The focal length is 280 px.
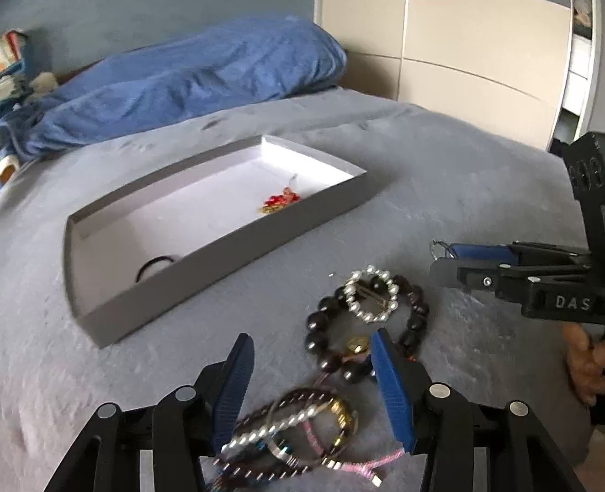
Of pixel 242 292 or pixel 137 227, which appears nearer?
pixel 242 292

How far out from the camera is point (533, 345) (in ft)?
0.48

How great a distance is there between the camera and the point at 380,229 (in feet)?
0.86

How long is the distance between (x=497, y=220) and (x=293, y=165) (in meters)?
0.27

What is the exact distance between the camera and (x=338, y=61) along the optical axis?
92.8cm

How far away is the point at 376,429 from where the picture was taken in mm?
122

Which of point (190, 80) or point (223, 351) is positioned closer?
point (223, 351)

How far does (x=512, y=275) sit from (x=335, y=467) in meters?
0.14

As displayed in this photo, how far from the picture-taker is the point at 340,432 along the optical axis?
0.389 feet

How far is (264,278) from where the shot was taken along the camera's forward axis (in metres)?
0.21

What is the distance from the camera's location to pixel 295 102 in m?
0.83

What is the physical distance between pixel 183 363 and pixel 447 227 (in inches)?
10.62

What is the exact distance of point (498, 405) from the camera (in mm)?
118

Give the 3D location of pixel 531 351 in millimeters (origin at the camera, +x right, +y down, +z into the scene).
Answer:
(167, 73, 143)

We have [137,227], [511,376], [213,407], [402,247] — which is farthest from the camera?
[137,227]

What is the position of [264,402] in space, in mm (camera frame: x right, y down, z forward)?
(-22, 85, 137)

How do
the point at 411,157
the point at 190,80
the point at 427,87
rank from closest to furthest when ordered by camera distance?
the point at 411,157 → the point at 190,80 → the point at 427,87

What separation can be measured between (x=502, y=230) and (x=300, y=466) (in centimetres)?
31.0

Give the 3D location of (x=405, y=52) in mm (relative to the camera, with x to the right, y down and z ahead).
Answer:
(551, -1102, 1230)

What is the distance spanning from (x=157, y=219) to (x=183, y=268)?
0.14 meters

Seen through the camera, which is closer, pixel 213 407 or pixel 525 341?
pixel 213 407

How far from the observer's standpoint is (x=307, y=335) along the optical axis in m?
0.17

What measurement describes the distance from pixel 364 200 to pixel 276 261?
0.14 meters
